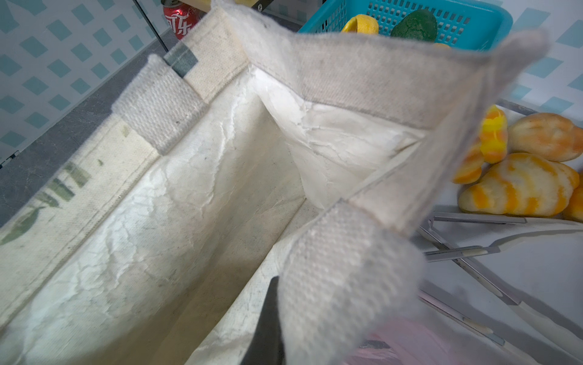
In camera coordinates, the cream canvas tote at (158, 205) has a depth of 5.2in.
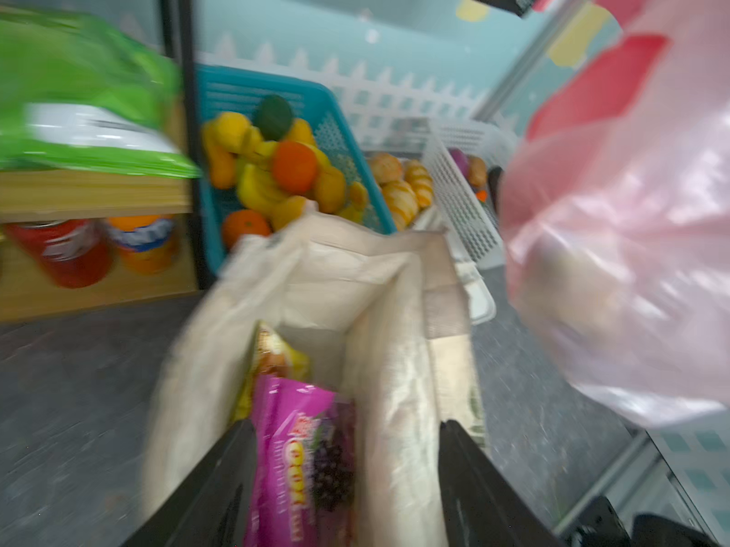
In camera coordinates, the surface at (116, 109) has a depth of 6.5in.
